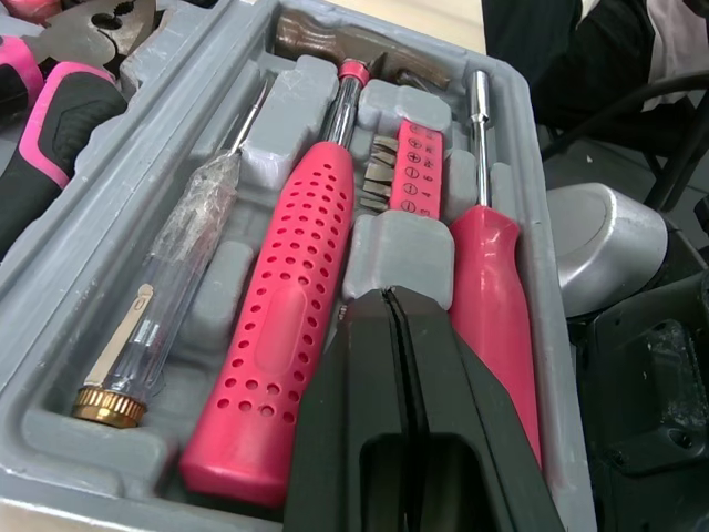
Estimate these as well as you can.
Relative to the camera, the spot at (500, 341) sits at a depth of 109 millimeters.
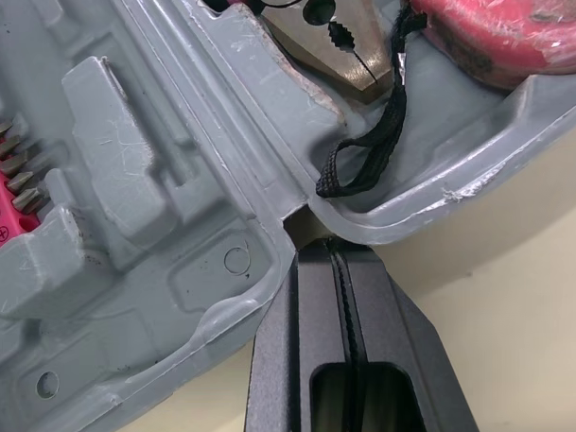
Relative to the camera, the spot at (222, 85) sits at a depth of 105 millimeters.
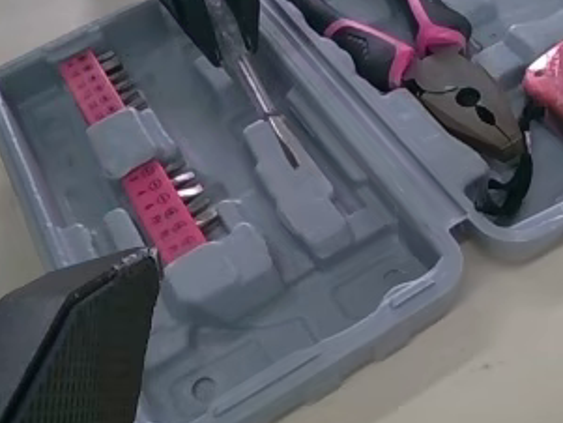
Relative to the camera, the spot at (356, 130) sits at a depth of 268 millimeters.
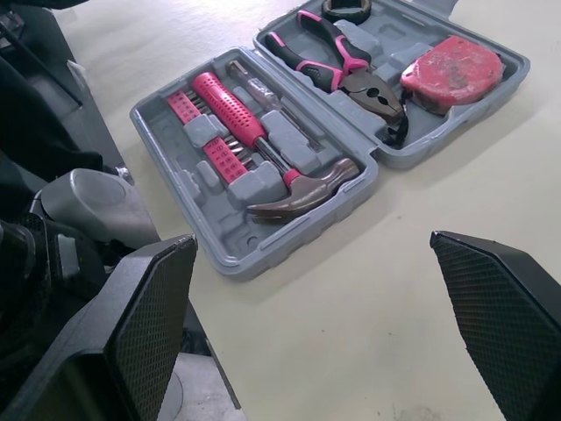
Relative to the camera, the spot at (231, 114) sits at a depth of 273 millimeters.
